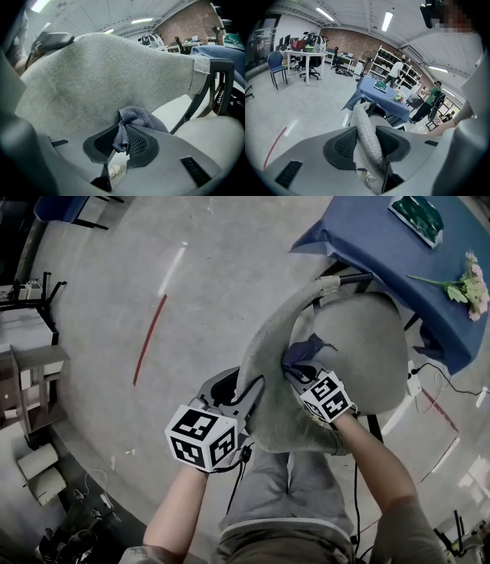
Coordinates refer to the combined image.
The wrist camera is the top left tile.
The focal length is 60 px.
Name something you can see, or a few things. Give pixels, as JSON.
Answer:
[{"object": "cloth", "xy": [134, 114]}]

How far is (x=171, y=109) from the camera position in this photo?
23.20 inches

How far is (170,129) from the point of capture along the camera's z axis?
429 millimetres

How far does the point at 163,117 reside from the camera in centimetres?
58.1

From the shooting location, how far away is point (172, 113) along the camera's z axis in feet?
1.79

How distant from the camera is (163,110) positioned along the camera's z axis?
0.65 m

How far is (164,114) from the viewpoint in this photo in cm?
59.2

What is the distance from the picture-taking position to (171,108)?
0.60m

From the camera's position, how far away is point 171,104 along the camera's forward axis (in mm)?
638

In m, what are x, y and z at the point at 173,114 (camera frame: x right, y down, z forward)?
(0.585, 0.216, 0.528)
